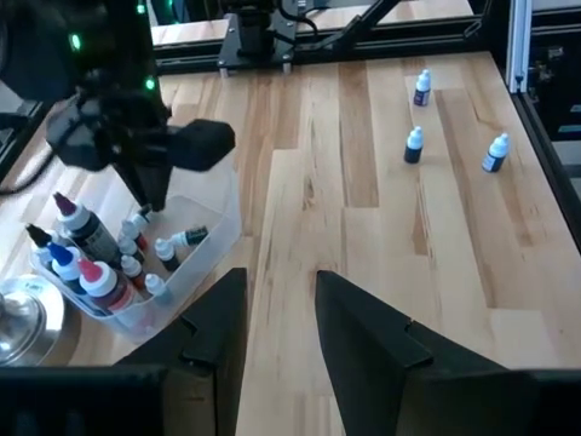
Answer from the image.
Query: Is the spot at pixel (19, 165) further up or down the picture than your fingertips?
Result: up
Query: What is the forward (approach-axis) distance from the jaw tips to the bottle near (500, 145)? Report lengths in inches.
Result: 13.8 in
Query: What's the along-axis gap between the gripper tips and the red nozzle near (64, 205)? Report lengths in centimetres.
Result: 26.2 cm
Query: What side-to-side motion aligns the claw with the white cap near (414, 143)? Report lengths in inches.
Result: 7.3 in right
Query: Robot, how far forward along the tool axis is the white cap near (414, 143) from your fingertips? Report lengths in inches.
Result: 15.0 in
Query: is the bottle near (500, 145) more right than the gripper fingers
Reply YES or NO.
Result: YES
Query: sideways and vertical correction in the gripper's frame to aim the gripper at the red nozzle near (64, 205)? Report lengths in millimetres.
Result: 192 mm left / 58 mm down
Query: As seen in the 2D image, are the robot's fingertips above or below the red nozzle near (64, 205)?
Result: below
